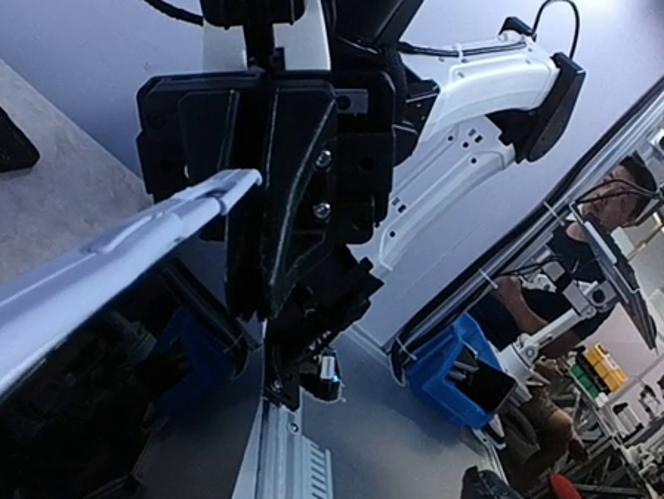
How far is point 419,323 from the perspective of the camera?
0.834m

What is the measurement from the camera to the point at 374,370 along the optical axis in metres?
0.760

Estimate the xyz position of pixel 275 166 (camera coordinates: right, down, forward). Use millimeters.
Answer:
(-17, -25, 155)

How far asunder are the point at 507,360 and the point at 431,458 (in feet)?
2.457

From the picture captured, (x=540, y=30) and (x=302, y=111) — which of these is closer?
(x=302, y=111)

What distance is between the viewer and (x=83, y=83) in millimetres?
659

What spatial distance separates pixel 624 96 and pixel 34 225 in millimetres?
807

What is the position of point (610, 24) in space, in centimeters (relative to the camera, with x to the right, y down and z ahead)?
(42.2, -33.2, 65.9)

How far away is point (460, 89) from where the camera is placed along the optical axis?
362 mm

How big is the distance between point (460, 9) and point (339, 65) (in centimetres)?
49.7

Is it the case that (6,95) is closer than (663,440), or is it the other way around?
(6,95)

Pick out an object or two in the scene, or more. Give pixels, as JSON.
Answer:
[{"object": "glossy dark phone screen", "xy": [12, 481]}]

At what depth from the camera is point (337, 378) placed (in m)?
0.637

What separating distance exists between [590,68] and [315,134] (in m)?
0.692

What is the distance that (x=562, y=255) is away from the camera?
795mm

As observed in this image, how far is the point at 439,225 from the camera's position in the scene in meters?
0.775

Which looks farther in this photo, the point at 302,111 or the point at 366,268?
the point at 366,268

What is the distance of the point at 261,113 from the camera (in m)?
0.178
